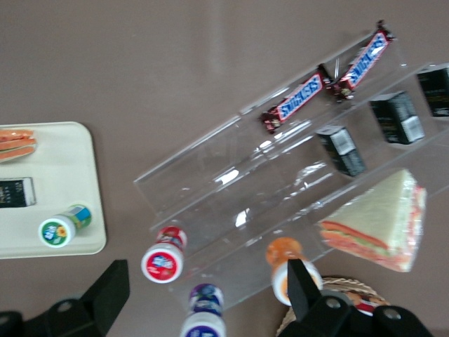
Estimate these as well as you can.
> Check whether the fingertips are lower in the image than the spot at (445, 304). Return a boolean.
False.
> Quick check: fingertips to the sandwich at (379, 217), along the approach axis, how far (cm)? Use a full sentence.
The forward offset of the sandwich at (379, 217) from the gripper's fingertips along the gripper's axis is 16.8 cm.
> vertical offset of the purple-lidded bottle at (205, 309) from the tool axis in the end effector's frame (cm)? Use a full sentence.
In the end effector's frame, the vertical correction needed to align with the purple-lidded bottle at (205, 309) is 15.4 cm down.
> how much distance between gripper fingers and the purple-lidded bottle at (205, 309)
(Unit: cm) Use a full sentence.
Measured at the fingertips, my distance to the purple-lidded bottle at (205, 309) is 23.6 cm.
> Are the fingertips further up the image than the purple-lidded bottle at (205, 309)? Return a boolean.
True.
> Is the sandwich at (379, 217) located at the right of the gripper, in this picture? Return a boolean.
true
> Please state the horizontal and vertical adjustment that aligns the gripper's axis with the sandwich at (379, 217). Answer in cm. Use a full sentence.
The in-plane displacement from the gripper axis to the sandwich at (379, 217) amounts to 19.2 cm right and 2.7 cm down.
